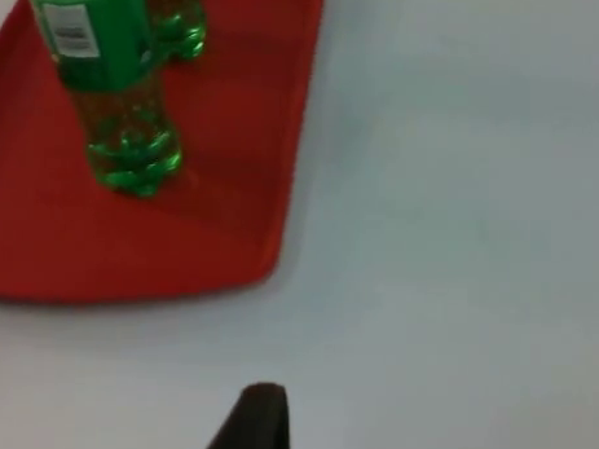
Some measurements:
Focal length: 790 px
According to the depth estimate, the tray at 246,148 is 557 mm from the camera.
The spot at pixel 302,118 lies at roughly 569 mm from the camera.
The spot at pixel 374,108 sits 578 mm from the camera.
